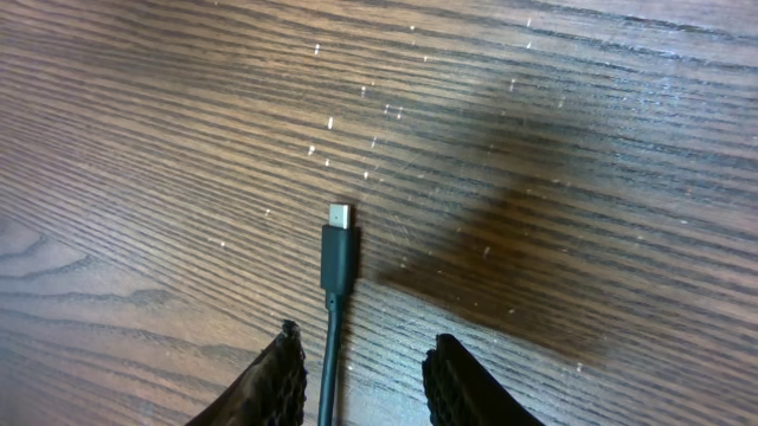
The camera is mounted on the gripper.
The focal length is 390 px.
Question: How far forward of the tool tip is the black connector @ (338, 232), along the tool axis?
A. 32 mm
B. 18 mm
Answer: A.

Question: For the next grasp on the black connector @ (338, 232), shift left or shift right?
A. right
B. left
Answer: B.

